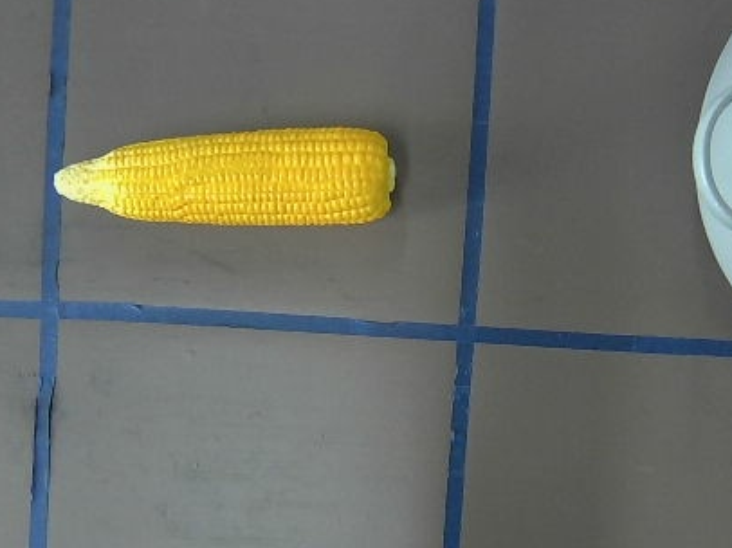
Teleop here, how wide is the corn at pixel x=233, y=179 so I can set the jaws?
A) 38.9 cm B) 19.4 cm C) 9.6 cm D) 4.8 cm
D
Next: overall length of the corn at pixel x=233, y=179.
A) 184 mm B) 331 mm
A
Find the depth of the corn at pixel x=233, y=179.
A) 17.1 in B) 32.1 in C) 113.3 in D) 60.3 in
A
